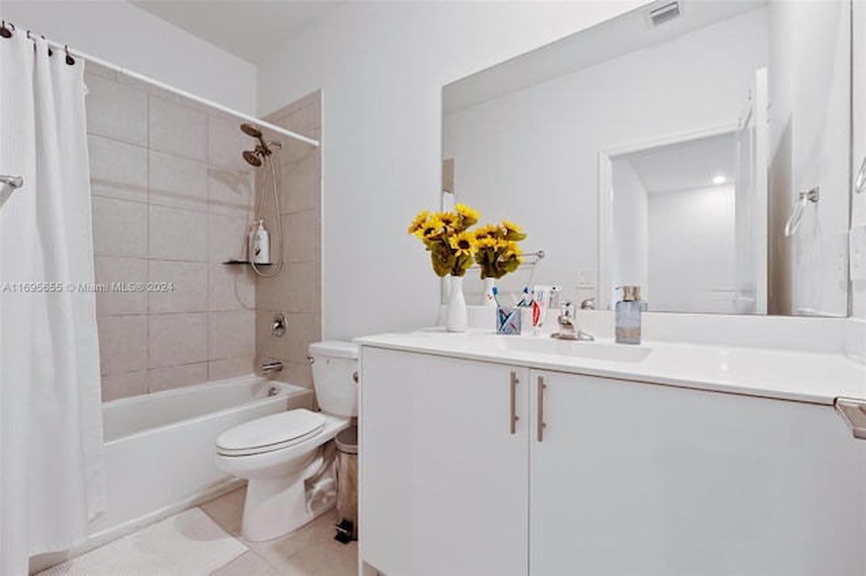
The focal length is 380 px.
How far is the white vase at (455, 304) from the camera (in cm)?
140.4
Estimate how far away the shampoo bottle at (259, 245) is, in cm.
241.4
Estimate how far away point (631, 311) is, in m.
1.111
